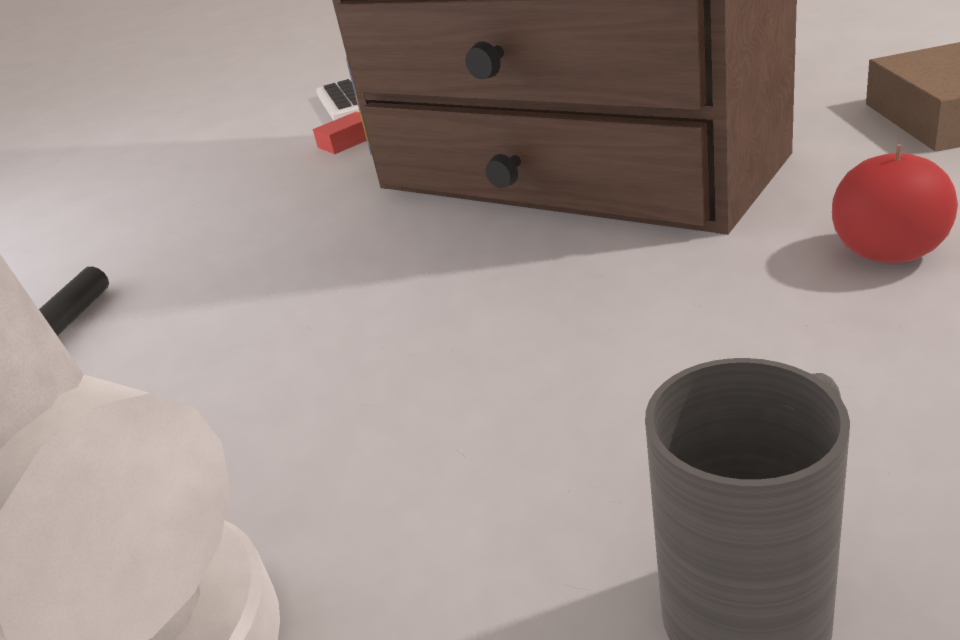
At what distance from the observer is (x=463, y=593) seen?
39.7cm

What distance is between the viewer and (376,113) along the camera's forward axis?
2.487 feet

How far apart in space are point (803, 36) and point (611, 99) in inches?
19.73

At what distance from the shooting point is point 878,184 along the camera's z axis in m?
0.53

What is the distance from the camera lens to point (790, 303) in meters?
0.55

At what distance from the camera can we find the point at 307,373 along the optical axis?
0.58 meters

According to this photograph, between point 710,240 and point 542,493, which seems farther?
point 710,240

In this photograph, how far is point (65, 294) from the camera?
0.69 meters

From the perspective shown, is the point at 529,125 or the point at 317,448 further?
the point at 529,125

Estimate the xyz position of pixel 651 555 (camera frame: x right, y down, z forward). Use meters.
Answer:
(0.081, 0.111, 0.397)

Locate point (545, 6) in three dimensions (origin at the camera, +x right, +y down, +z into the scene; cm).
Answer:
(4.7, -22.6, 60.5)

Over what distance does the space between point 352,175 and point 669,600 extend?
625 millimetres

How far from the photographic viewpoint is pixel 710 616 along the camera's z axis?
32.0 cm

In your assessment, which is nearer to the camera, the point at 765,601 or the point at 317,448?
the point at 765,601

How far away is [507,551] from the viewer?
414 millimetres

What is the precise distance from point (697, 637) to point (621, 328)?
254 millimetres

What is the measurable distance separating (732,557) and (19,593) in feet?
0.79

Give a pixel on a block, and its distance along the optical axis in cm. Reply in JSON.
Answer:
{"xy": [340, 133], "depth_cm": 92.5}
